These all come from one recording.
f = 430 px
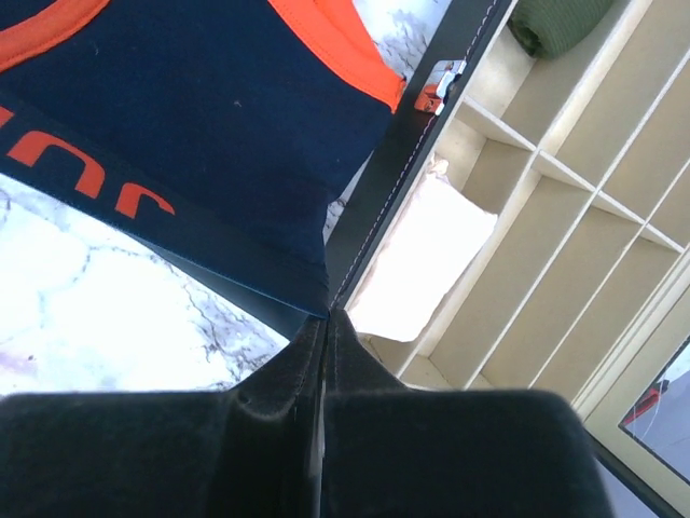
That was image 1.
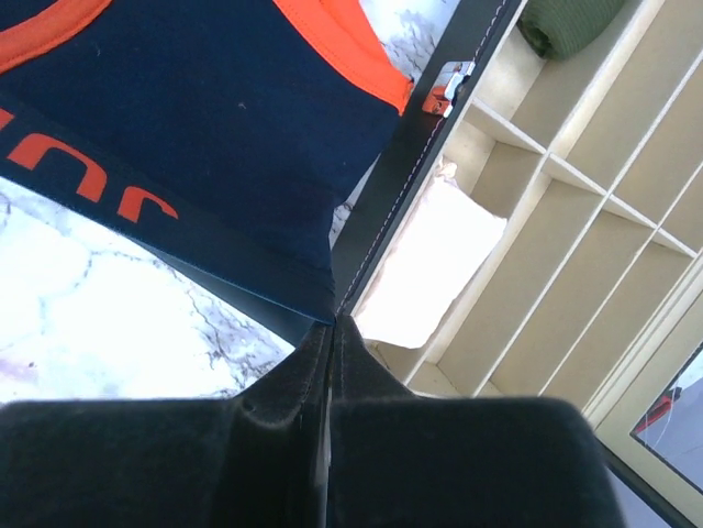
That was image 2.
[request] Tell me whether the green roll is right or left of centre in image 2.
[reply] Right.
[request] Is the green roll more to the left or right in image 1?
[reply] Right.
